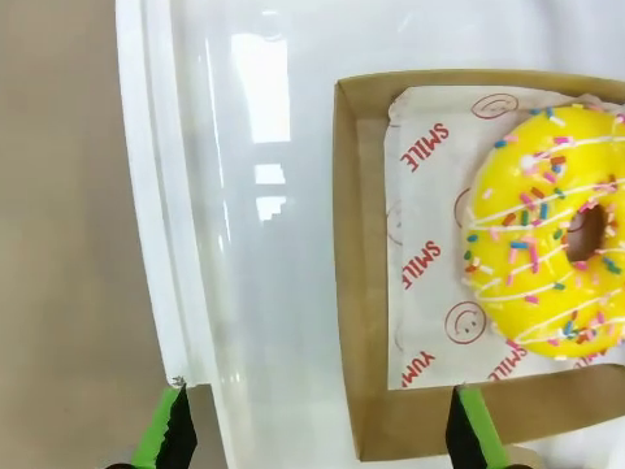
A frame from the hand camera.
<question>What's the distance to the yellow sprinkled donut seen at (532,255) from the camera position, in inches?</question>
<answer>5.7 inches</answer>
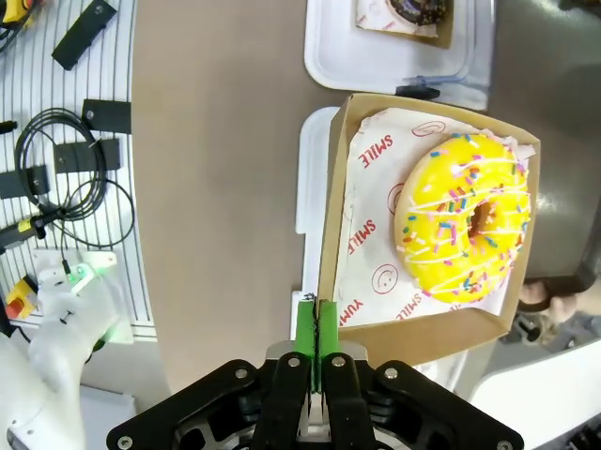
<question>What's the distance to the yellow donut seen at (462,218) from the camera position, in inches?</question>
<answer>6.0 inches</answer>
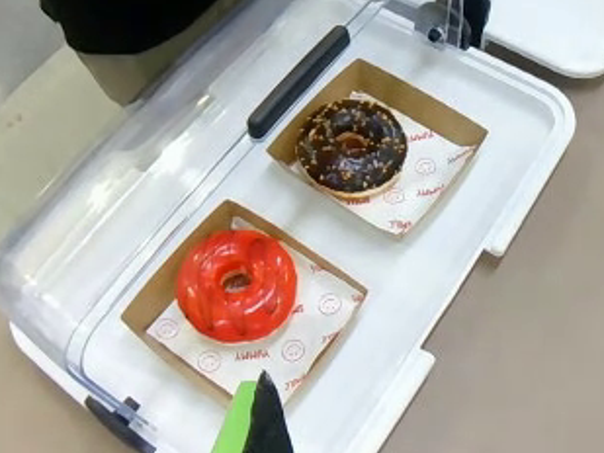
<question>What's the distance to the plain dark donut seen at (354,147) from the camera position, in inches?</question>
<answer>23.2 inches</answer>
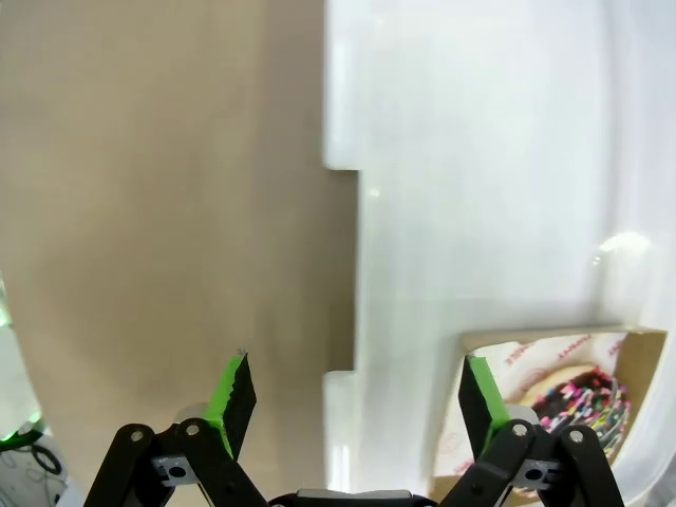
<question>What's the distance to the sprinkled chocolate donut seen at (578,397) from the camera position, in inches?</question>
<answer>7.0 inches</answer>
